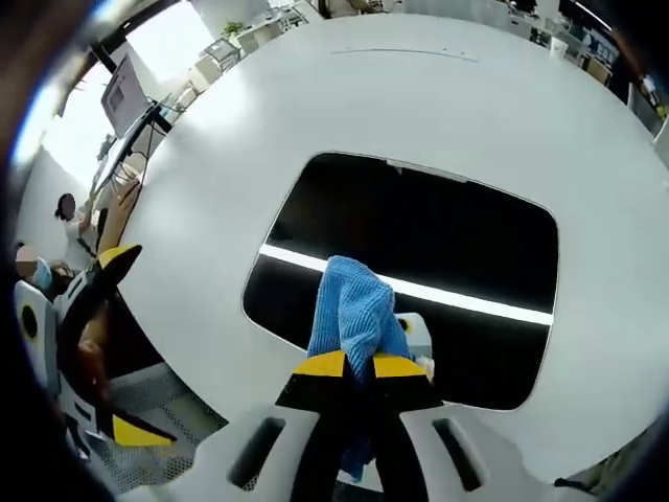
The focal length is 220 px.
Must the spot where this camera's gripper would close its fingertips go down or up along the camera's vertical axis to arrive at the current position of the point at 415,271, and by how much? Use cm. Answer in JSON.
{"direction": "up", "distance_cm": 4.4}

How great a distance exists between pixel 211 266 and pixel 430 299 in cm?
19.2

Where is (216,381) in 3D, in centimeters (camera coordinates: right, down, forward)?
(-11.5, 11.3, 14.7)

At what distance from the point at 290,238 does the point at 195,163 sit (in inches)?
9.40

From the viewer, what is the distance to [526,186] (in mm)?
144

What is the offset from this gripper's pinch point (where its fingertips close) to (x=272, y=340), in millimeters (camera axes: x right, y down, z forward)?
(-67, 10, 23)

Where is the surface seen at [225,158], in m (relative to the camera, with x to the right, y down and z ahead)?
(-0.157, -0.125, 0.235)

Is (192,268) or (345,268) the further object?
(192,268)

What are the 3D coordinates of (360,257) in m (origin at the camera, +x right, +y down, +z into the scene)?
(0.010, 0.002, 0.153)

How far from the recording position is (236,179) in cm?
21.4

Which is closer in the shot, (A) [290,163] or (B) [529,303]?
(B) [529,303]

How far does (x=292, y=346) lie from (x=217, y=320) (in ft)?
0.254

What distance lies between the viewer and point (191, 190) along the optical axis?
0.766ft

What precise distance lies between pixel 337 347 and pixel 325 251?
7.2 centimetres

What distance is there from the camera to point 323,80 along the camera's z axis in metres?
0.256

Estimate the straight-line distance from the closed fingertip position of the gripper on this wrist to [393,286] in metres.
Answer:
0.042

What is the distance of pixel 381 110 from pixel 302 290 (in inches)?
8.05

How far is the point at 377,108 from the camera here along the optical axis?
0.678 ft

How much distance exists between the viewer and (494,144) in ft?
0.538

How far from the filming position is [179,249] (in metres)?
0.204

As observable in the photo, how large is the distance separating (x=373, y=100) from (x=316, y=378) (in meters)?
0.272

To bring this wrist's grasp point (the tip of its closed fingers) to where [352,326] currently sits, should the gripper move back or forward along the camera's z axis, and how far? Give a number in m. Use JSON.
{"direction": "back", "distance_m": 0.028}

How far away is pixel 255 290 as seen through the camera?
0.163 metres

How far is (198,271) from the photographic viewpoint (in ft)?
0.613

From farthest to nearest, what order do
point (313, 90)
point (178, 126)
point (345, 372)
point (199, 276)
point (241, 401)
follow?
point (178, 126), point (313, 90), point (199, 276), point (241, 401), point (345, 372)

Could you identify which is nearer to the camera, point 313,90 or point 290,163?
point 290,163

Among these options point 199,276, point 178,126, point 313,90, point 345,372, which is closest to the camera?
point 345,372
